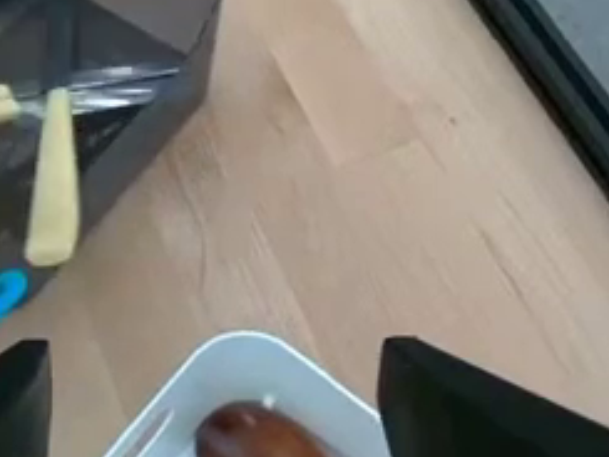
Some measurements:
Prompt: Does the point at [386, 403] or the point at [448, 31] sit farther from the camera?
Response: The point at [448, 31]

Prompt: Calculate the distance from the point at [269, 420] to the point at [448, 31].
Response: 9.5 inches

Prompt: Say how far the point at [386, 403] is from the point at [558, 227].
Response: 12.6 inches

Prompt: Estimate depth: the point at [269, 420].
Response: 13.0 inches

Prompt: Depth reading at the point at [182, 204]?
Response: 15.8 inches

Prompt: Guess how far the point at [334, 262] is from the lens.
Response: 15.6 inches

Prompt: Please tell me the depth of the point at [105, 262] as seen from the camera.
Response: 15.2 inches

